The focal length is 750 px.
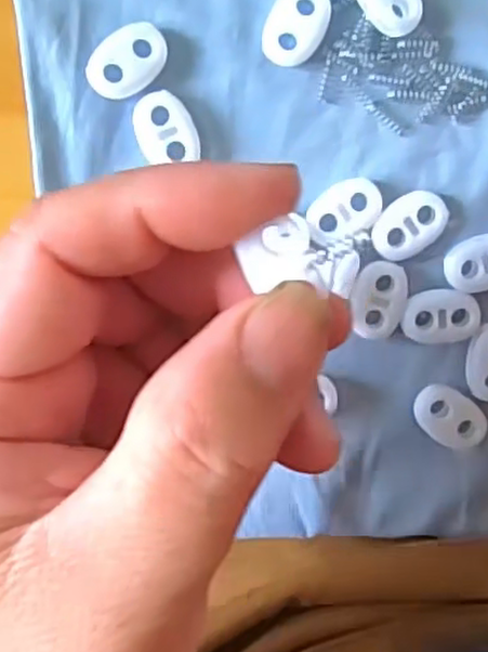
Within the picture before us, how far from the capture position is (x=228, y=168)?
0.116m

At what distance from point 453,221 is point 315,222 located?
0.039 m

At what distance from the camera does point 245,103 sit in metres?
0.202

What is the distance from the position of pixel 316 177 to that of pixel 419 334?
0.053m

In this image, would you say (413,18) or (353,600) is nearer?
(413,18)

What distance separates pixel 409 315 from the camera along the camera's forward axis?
0.210m

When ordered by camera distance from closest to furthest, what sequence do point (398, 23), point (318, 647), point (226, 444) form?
point (226, 444), point (398, 23), point (318, 647)

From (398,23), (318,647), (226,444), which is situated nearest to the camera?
(226,444)

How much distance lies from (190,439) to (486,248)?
0.407 feet

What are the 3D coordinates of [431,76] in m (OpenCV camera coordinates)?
(0.051, -0.068, 0.199)

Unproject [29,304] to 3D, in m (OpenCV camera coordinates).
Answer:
(-0.033, -0.003, 0.116)

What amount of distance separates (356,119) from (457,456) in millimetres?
102

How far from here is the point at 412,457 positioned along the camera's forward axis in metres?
0.224

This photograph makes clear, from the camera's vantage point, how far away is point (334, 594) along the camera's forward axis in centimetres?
22.2

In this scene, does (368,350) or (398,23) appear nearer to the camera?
(398,23)

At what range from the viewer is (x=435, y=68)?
19.8 cm

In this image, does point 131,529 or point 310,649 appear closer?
point 131,529

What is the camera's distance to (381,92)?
0.200 m

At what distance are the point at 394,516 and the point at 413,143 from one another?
0.359 feet

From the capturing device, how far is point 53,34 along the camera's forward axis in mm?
193

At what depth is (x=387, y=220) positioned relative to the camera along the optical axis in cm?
20.5

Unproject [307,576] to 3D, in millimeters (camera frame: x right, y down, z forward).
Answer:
(19, 73, 228)

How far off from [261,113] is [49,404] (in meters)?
0.110
